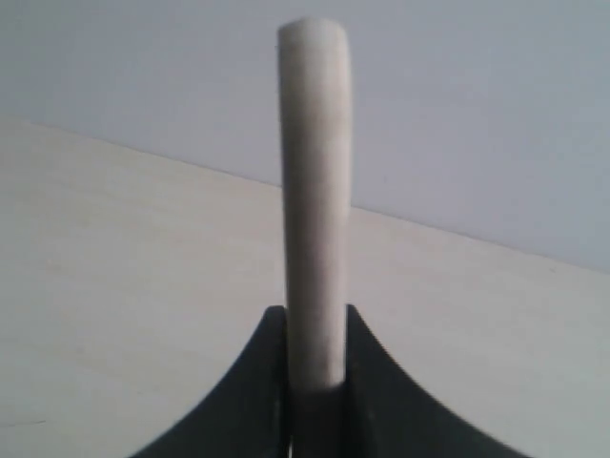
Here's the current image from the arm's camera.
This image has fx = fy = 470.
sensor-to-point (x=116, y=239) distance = 431 millimetres
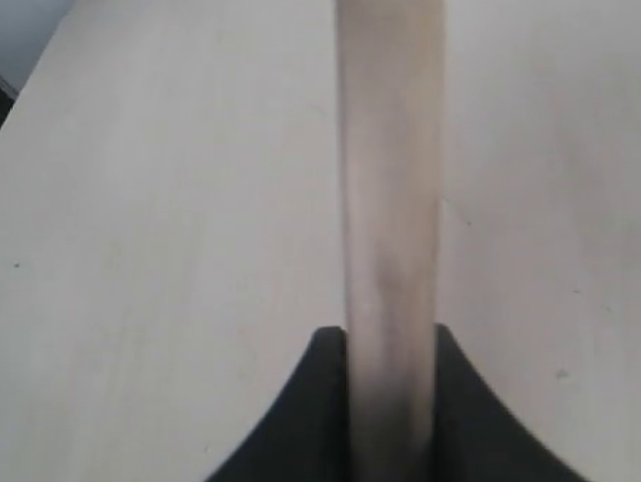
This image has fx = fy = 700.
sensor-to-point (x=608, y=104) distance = 288 millimetres
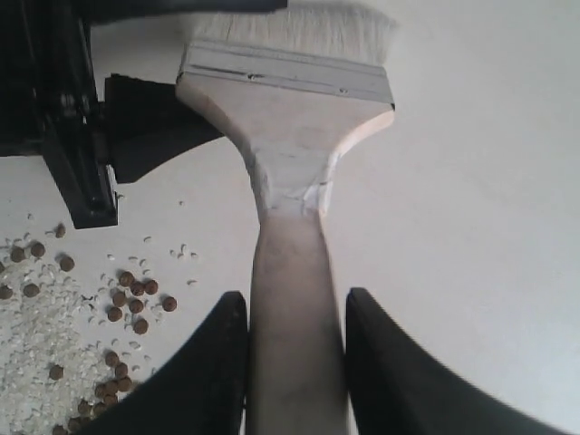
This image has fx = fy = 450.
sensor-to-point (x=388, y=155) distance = 241 millimetres
